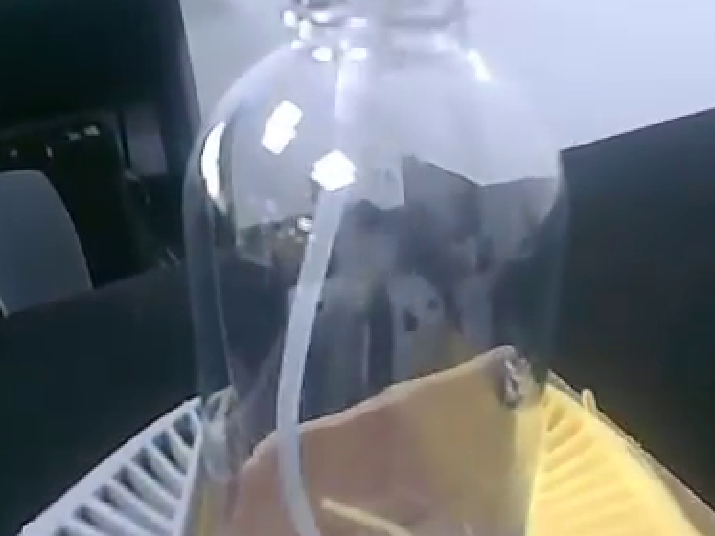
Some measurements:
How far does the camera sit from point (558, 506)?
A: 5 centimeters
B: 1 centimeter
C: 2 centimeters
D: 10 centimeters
D
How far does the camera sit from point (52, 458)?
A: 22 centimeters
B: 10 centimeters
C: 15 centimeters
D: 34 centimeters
D
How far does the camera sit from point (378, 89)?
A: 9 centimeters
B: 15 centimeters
A
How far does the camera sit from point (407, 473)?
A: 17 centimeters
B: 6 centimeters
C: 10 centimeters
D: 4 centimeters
C
